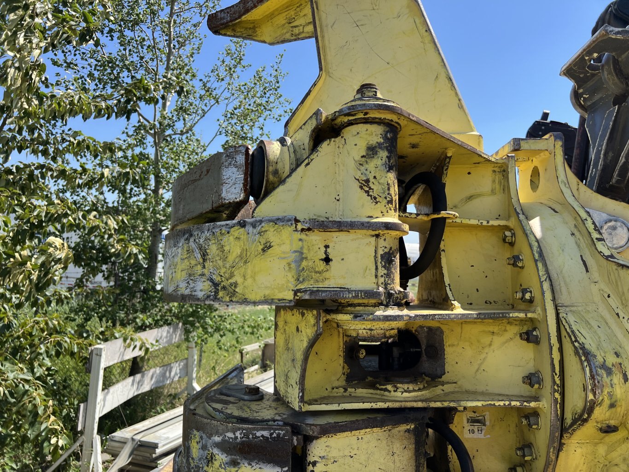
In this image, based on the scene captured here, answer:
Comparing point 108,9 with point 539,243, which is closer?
point 539,243

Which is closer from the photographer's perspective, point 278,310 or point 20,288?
point 278,310

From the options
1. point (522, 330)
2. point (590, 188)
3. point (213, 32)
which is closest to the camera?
point (522, 330)

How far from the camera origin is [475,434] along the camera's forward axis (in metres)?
1.93

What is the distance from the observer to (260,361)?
8602mm

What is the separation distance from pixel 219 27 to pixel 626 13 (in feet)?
7.17

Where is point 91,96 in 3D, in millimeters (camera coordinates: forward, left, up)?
(3951, 1859, 1166)

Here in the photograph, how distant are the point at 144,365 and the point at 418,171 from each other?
5670mm

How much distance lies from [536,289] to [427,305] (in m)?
0.46

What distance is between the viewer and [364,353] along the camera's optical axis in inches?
74.3

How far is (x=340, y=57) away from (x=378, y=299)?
141 centimetres

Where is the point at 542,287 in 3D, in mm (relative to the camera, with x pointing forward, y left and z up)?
(1747, -839, -190)

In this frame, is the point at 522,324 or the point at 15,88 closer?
the point at 522,324

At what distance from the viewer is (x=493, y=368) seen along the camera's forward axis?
1841 millimetres

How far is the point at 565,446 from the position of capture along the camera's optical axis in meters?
1.69

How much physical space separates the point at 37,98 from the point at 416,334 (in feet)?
9.24

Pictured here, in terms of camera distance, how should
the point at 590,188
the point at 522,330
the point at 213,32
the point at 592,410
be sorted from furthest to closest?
the point at 213,32, the point at 590,188, the point at 522,330, the point at 592,410

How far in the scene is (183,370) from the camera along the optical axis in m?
5.99

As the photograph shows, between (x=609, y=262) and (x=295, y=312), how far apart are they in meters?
1.17

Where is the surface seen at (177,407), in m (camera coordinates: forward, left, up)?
(5.88, 1.70, -2.12)

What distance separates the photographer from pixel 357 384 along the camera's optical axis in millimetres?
1828

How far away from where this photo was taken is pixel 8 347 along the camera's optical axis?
3.24 m

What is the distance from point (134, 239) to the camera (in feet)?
20.9
